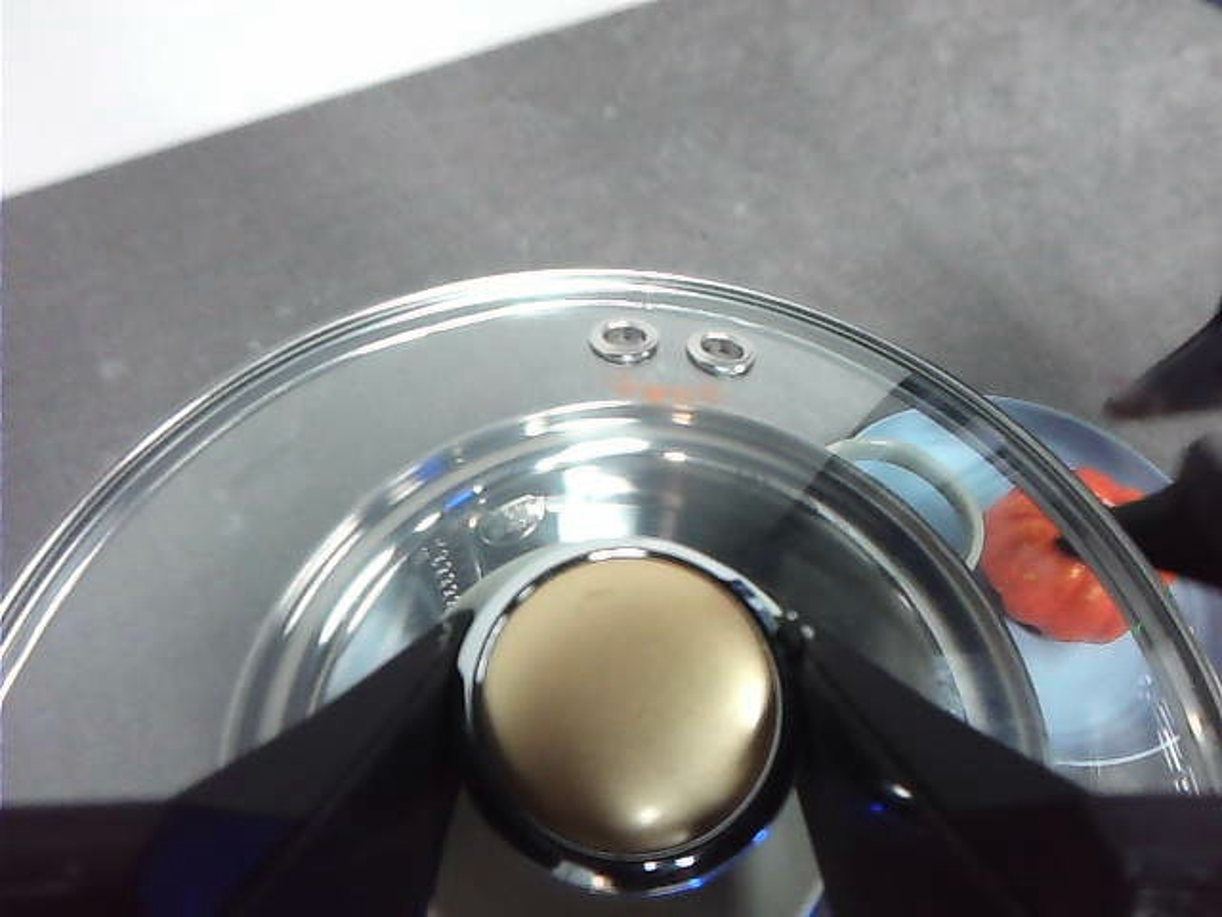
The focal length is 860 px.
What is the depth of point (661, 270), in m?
0.567
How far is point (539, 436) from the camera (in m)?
0.185
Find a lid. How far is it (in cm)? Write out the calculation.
Pixel: (226, 516)
Opposite edges: (33, 562), (1144, 562)
Span in pixels = 1144 - 33 = 1111 px
True span: about 21.3 cm
Depth = focal length * true span / span in pixels = 860 * 21.3 / 1111 = 16.5 cm
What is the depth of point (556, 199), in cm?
60.5
